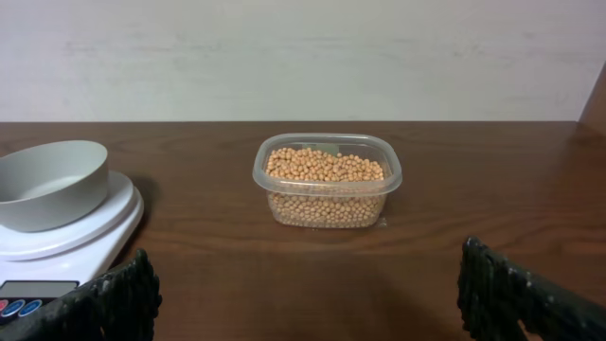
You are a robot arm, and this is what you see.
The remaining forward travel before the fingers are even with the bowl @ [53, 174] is 24.8 cm.
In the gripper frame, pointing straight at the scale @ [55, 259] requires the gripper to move down.
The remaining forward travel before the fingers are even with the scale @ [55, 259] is 15.2 cm.
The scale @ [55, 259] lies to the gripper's left.
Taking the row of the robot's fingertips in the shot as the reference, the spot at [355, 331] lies below it.
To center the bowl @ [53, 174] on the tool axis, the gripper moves 29.1 cm left and 8.4 cm down.
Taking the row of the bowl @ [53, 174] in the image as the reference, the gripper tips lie below it.
